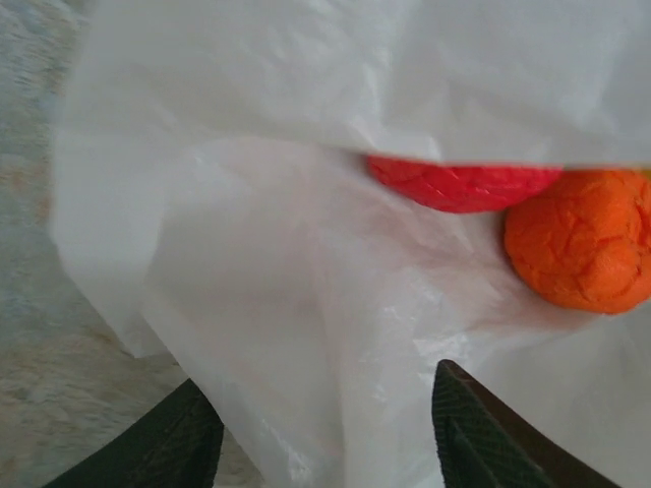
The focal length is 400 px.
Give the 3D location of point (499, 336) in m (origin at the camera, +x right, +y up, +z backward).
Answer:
(0.075, -0.038, -0.169)

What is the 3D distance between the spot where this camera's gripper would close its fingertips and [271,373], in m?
0.027

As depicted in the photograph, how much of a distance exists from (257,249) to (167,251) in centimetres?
2.6

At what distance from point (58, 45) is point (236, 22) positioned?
0.154 feet

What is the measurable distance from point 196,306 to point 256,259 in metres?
0.022

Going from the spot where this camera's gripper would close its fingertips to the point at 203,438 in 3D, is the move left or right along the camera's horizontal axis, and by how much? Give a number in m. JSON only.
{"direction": "left", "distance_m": 0.026}

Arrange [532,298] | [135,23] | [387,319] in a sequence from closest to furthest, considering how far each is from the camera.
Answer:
[135,23] < [387,319] < [532,298]

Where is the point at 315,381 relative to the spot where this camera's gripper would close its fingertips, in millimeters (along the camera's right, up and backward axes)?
(-4, -9, -27)

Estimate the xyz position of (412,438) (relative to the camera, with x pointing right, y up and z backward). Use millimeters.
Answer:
(30, -67, -137)

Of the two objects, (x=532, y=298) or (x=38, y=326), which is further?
(x=532, y=298)

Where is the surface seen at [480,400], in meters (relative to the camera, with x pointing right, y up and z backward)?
(0.028, -0.028, -0.072)

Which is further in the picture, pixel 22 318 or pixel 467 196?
pixel 467 196

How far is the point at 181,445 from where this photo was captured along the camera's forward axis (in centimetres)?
7.0

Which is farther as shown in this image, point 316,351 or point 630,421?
point 630,421

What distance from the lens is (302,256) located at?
12.8 centimetres

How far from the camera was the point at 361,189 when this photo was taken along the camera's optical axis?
14.4 cm

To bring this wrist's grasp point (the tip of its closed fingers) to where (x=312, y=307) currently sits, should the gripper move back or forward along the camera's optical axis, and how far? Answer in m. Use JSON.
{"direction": "forward", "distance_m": 0.031}

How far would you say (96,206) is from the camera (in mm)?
100

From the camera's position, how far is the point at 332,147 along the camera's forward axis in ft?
0.462

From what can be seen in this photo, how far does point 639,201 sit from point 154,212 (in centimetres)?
16.9

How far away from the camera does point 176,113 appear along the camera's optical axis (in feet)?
0.374

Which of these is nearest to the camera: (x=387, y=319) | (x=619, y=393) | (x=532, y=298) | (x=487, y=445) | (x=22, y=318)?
(x=487, y=445)

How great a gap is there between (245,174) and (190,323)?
0.047m

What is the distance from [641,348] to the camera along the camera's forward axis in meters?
0.231

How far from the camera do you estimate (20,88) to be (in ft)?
0.315

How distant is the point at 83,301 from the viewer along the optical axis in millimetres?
95

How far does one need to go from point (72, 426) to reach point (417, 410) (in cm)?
10.5
